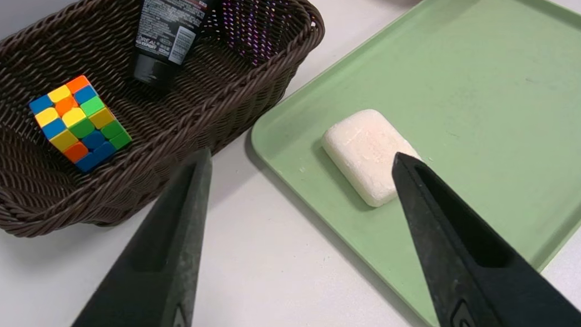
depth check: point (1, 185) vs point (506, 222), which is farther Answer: Point (506, 222)
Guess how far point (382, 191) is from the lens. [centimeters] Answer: ~30.4 cm
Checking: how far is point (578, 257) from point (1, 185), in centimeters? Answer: ~44.6 cm
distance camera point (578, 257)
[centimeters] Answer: ~29.1 cm
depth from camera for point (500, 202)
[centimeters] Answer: ~31.8 cm
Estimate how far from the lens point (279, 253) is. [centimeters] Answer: ~30.6 cm
